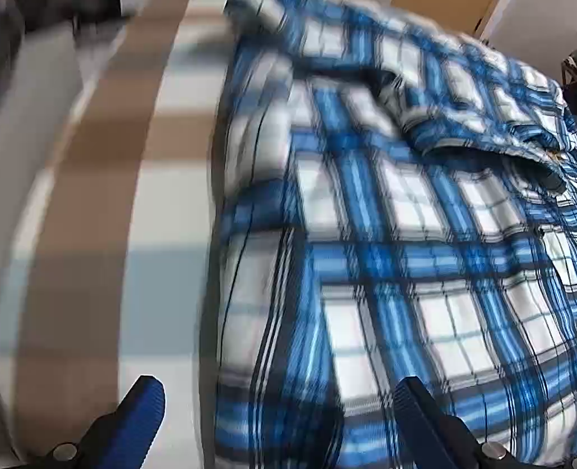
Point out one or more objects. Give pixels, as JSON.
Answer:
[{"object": "table", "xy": [166, 223]}]

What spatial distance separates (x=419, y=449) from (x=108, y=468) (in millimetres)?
81

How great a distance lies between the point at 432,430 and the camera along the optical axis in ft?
0.239

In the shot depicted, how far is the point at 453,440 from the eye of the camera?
0.220 feet

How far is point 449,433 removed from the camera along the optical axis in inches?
2.74

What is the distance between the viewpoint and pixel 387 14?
322 millimetres

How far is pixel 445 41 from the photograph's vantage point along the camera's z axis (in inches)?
12.62

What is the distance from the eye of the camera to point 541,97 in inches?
13.15

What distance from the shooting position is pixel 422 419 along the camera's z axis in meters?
0.079

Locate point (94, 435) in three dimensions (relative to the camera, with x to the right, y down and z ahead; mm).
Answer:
(-48, 47, 64)

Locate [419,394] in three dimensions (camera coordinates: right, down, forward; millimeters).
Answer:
(39, 45, 88)

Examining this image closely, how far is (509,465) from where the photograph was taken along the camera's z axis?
0.054 meters
